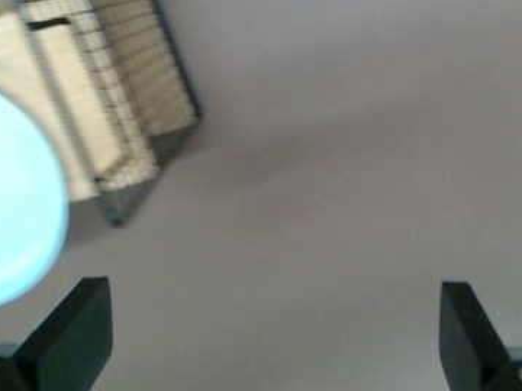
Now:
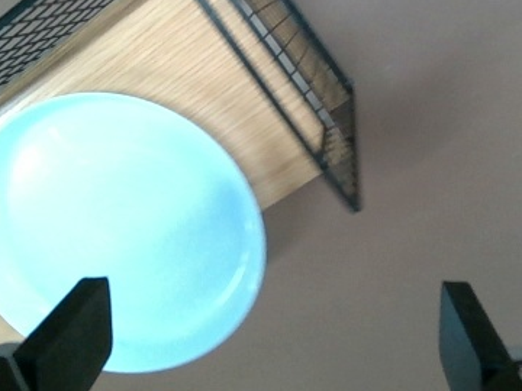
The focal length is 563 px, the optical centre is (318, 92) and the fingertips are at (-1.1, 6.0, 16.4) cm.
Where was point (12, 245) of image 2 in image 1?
out of view
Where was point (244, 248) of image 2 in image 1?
[44, 230]
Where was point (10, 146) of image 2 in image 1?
out of view
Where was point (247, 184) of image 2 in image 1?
[59, 179]
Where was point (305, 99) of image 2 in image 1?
[118, 128]
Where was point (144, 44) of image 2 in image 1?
[6, 43]
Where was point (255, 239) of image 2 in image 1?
[55, 225]
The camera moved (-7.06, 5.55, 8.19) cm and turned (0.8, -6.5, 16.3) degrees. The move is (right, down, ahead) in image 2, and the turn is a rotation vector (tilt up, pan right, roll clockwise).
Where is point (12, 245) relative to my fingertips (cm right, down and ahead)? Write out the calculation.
In image 1: out of view, so can't triangulate
Estimated depth ≈ 35.4 cm
Right of the camera ≈ -19.5 cm
Down from the camera ≈ 9.8 cm
From the fingertips = (right, down, depth) − fingertips = (-19.5, 9.8, 35.4) − (-1.1, 6.0, 16.4) = (-18.4, 3.8, 19.0) cm
Would closing now pinch that exact spot? no
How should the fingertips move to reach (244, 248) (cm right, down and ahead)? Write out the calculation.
In image 1: (44, 230)
Lens distortion: small
Without the rotation = (44, 230) rotated by (-0.8, 6.5, -16.3) degrees = (165, 292)
Shift in x = 165 − 244 = -79 px
Pixels from centre = 165 − 318 = -153 px
Depth = (focal length × move right − pixels from centre × move ahead) ÷ shift = (563 × (-7.06) − (-153) × 8.19) ÷ (-79) = (-3974.78 − (-1253.07)) ÷ (-79) = -2721.71 ÷ (-79) = 34.5 cm
Right of the camera = (x − centre x) × depth ÷ focal length = (244 − 318) × 34.5 ÷ 563 = -4.5 cm
Down from the camera = (y − centre y) × depth ÷ focal length = (248 − 92) × 34.5 ÷ 563 = 9.6 cm
From the fingertips = (right, down, depth) − fingertips = (-4.5, 9.6, 34.5) − (-1.1, 6.0, 16.4) = (-3.4, 3.6, 18.1) cm
Would closing now pinch that exact spot? no
